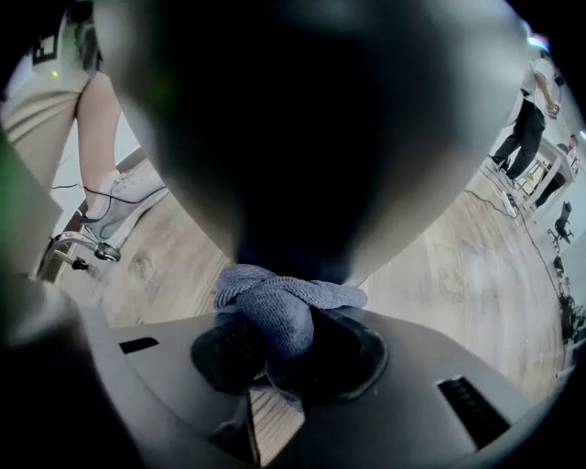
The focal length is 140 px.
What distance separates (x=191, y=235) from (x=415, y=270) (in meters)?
0.36

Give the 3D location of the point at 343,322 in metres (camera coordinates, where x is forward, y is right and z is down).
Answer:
(0.064, 0.028, 0.049)

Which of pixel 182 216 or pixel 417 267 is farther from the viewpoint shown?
pixel 182 216

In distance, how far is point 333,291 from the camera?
0.09m

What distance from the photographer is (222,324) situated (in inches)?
2.41

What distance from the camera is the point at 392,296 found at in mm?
139

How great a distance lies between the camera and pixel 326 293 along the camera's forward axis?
0.09m

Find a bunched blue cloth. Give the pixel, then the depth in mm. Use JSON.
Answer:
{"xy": [284, 301], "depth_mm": 77}

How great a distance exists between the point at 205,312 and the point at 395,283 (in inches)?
9.53

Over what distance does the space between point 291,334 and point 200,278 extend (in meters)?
0.16

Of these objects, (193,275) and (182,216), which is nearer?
(193,275)

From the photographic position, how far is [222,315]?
0.240ft

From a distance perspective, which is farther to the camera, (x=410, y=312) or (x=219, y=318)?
(x=410, y=312)

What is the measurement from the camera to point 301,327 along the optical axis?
7.7 centimetres

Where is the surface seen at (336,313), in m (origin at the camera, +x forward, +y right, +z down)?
(0.076, 0.028, 0.050)

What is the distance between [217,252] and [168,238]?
12.5 cm

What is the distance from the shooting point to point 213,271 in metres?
0.17

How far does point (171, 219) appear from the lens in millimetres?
240
